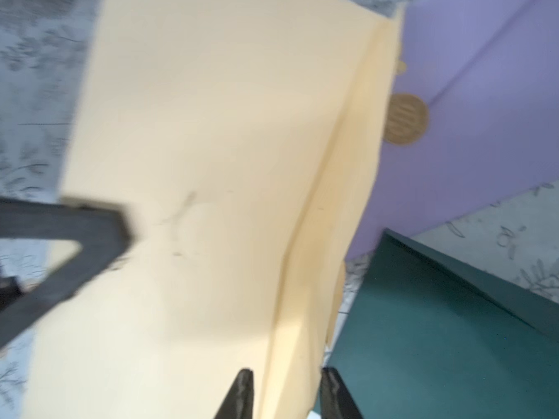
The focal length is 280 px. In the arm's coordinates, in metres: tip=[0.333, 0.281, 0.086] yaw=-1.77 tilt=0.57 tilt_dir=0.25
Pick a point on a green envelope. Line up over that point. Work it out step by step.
Green envelope: at (474, 342)
Where the gripper would land: (321, 322)
Offset right in the image ≈ 0.078 m
Offset up in the image ≈ -0.003 m
Image right, in the arm's axes = (cos(yaw), sin(yaw)) = (cos(-1.77), sin(-1.77)) = (-0.198, -0.980)
Image up, in the arm's axes = (-sin(yaw), cos(yaw)) = (0.980, -0.198)
Move = offset right × image right + offset up × image up = 0.078 × (-0.198, -0.980) + (-0.003) × (0.980, -0.198) = (-0.018, -0.076) m
Target = tip + move = (0.333, 0.281) + (-0.018, -0.076) = (0.315, 0.205) m
Distance to move = √((-0.018)² + (-0.076)²) = 0.078 m
Lined up before the move (within 0.02 m)? 0.078 ≥ 0.02, so no
